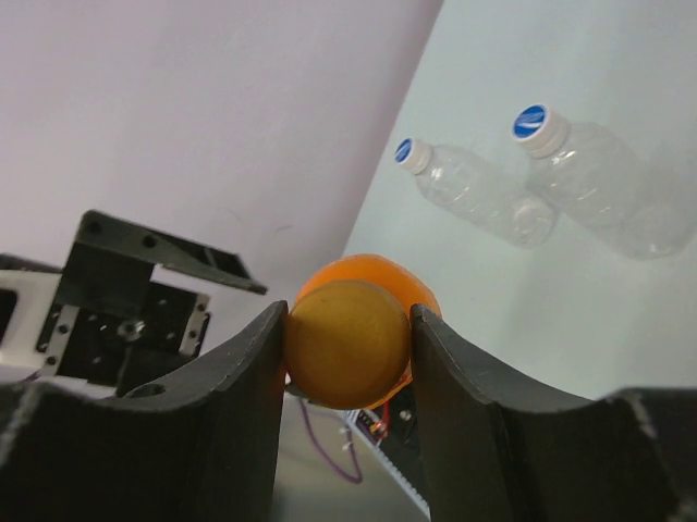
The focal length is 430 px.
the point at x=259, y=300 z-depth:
851 mm
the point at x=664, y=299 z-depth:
373 mm
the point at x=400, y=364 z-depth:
125 mm
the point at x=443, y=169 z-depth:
406 mm
